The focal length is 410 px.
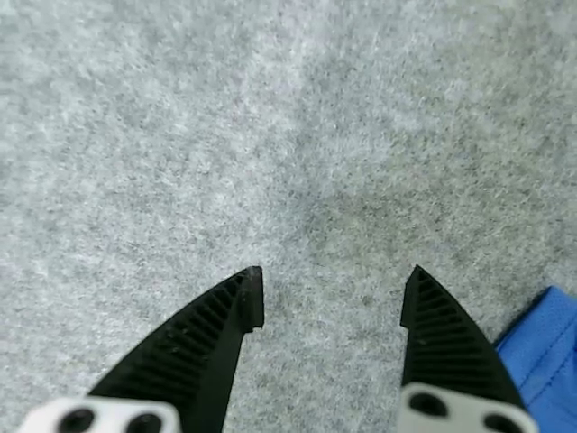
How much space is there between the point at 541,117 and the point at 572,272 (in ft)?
0.20

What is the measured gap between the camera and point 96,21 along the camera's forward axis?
133mm

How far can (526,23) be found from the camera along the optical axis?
0.13 meters

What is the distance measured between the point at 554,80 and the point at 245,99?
0.340ft

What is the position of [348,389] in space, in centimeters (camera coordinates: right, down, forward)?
(2.8, 7.0, 16.3)

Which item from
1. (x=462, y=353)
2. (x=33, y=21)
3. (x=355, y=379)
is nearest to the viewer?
(x=462, y=353)

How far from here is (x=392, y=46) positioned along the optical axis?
134mm

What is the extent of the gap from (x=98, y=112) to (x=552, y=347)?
0.18 metres

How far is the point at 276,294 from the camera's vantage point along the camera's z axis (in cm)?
15.4

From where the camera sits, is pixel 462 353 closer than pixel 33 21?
Yes

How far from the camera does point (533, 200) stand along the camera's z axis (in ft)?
0.48

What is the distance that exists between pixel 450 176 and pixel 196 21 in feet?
0.33

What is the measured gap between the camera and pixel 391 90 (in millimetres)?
138

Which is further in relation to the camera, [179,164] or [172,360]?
[179,164]

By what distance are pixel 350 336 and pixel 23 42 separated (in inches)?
6.04

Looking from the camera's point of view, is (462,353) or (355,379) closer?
(462,353)

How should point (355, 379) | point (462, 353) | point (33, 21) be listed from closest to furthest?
1. point (462, 353)
2. point (33, 21)
3. point (355, 379)

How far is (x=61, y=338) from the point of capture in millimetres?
158

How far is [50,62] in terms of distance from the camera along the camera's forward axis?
135 mm

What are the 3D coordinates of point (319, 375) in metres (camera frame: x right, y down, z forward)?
(0.016, 0.064, 0.162)

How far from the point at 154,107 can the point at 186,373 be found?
9.0 cm

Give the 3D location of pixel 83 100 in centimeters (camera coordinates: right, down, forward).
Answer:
(-6.5, -3.7, 13.8)

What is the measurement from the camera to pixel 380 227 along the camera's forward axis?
0.15 metres
